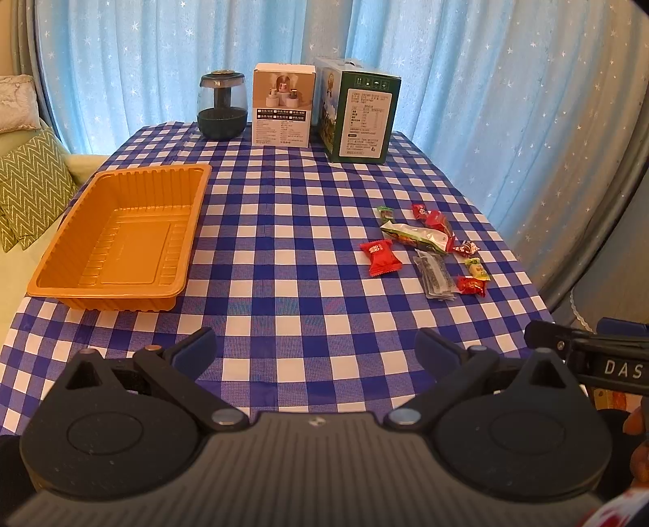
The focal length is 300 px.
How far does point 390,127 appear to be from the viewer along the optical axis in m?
0.589

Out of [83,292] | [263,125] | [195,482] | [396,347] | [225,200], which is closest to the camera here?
[195,482]

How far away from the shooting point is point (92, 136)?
3.343ft

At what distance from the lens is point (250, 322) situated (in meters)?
0.330

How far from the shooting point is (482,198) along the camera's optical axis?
96.8cm

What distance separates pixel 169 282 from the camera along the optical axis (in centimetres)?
35.2

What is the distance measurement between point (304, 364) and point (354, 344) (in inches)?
2.39

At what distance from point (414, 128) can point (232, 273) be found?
2.576 feet

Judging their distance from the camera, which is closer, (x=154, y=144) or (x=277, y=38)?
(x=154, y=144)

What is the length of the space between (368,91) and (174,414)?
23.96 inches

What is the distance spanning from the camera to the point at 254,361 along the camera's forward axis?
0.296 meters

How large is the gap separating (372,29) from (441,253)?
723mm

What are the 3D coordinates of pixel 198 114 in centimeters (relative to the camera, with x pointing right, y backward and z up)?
(-28.9, -64.2, 34.5)

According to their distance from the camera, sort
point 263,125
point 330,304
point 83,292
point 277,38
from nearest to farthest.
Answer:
point 83,292, point 330,304, point 263,125, point 277,38

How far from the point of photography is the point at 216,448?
0.158ft

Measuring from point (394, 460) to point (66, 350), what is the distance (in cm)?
38.2

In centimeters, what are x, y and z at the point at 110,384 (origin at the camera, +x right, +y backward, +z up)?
(-5.5, -6.2, -3.4)

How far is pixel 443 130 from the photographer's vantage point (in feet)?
2.874

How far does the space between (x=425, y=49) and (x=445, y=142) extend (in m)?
0.326

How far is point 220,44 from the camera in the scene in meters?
0.745

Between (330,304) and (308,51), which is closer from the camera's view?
(330,304)

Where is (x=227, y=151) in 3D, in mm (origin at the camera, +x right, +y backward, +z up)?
(-199, -631, 235)

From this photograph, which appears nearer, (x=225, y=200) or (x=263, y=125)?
(x=225, y=200)
